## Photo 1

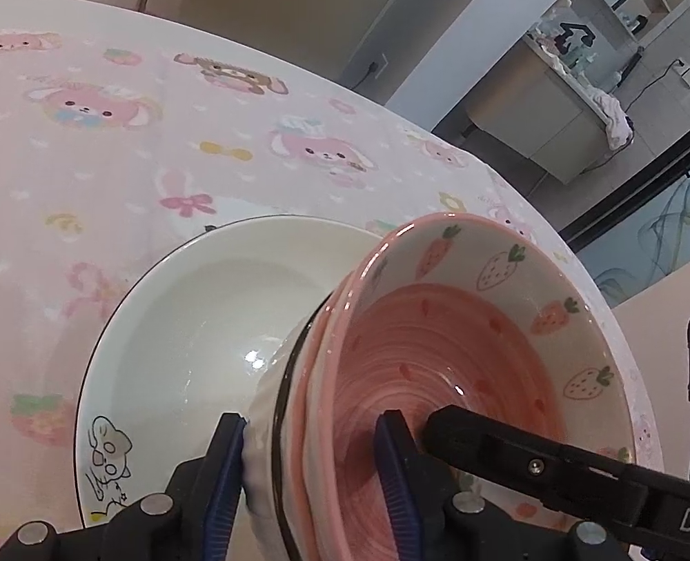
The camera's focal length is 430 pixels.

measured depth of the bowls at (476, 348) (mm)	145
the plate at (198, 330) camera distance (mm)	153
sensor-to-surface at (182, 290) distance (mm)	146
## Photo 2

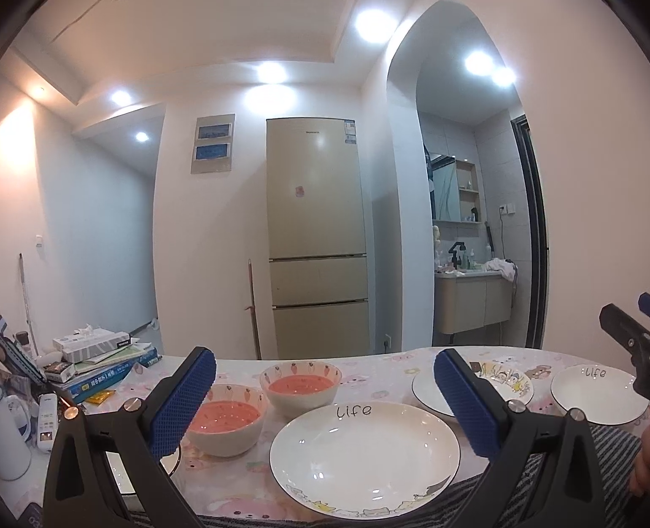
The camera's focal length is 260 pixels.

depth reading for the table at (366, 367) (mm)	511
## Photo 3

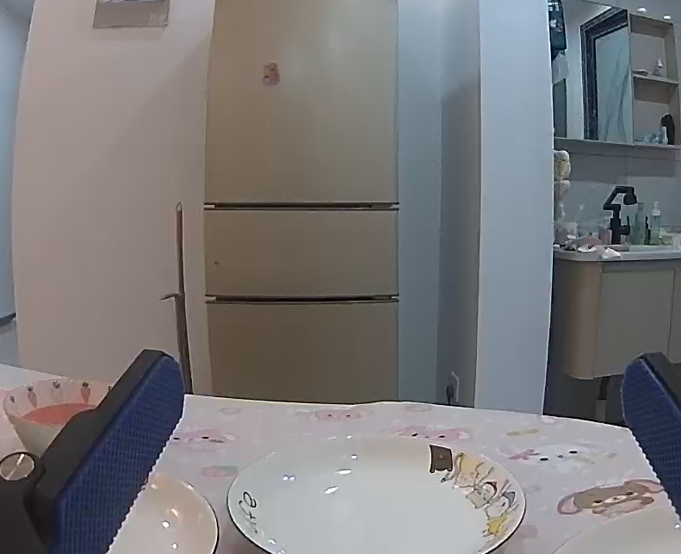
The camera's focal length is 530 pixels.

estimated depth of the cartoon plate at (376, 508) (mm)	383
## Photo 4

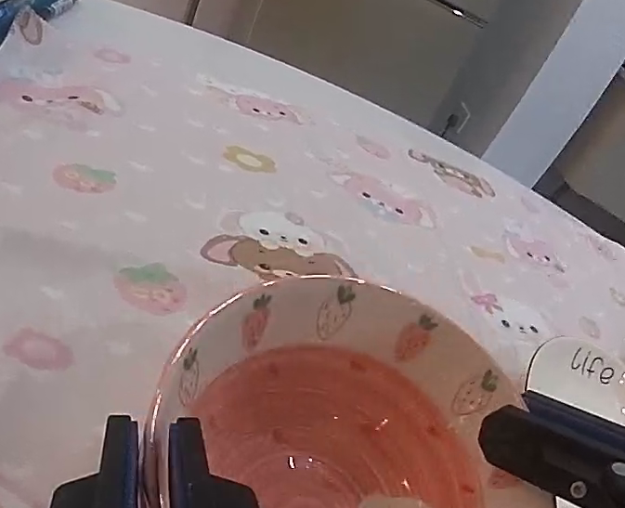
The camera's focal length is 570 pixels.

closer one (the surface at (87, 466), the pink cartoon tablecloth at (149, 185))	surface at (87, 466)
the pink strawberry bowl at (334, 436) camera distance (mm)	178
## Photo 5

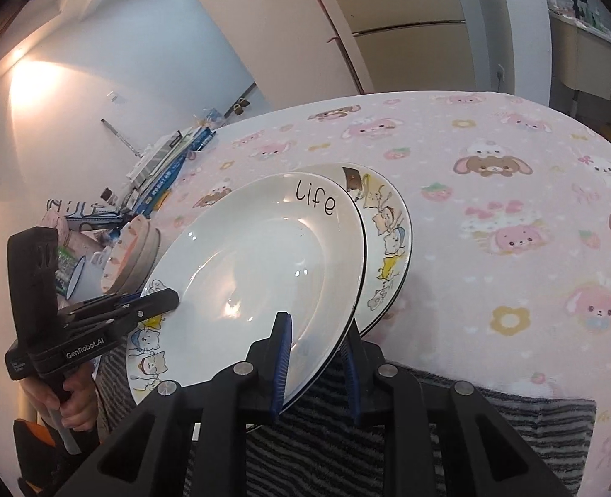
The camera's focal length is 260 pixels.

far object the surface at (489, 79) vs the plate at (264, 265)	surface at (489, 79)
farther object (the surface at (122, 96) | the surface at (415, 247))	surface at (122, 96)
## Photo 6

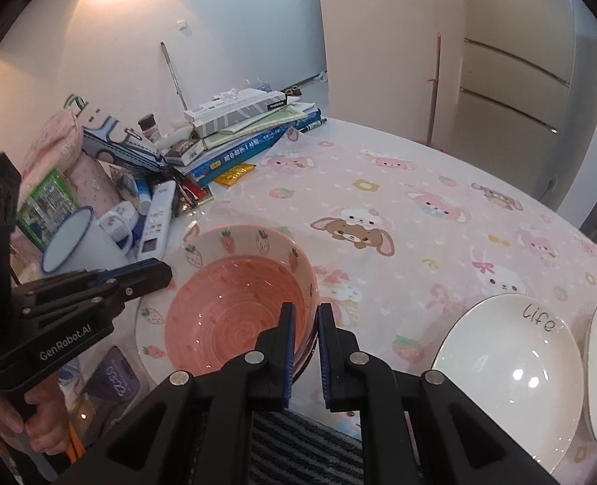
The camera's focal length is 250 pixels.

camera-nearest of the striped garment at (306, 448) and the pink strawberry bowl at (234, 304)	striped garment
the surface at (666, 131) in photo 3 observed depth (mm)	1916
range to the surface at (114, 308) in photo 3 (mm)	1850
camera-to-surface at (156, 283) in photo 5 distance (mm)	210
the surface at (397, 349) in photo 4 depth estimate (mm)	180
